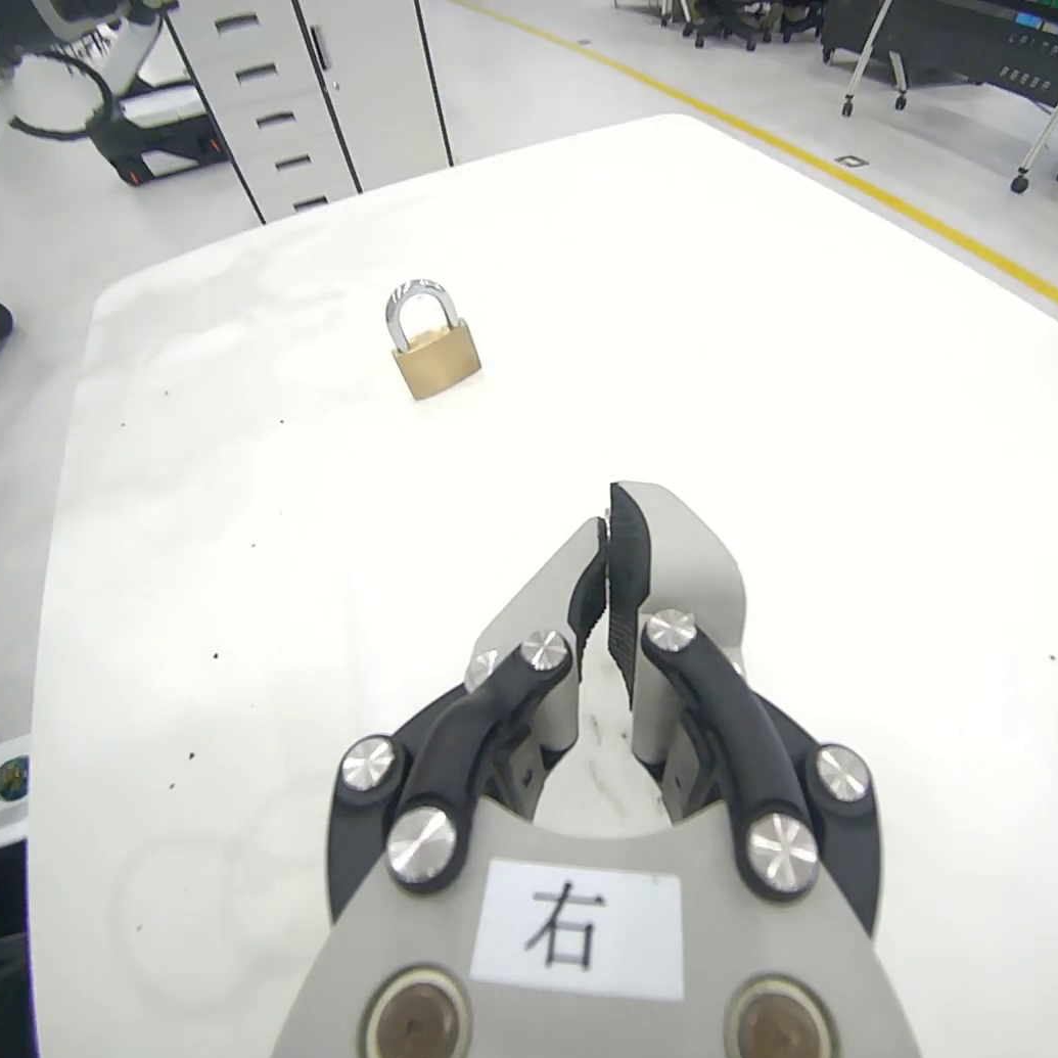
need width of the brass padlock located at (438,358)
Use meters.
About 0.041 meters.
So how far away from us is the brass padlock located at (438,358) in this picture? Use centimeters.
About 27.5 centimeters.
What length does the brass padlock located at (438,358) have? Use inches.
About 2.4 inches.
